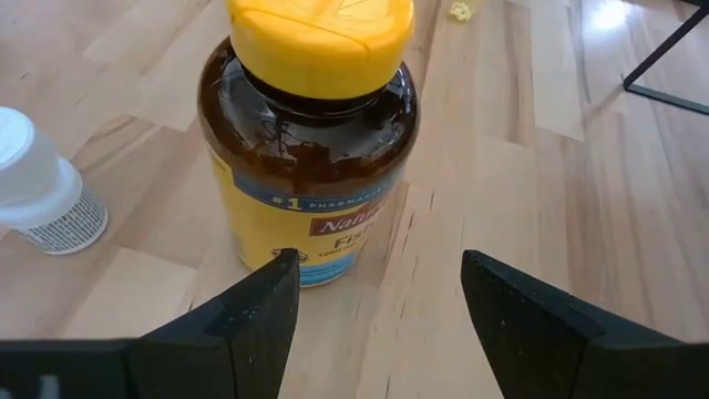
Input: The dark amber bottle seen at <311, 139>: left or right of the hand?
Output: left
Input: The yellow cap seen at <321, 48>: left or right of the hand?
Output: left
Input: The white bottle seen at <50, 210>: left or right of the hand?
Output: left
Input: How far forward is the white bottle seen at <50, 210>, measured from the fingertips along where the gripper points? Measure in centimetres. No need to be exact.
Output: approx. 4 centimetres
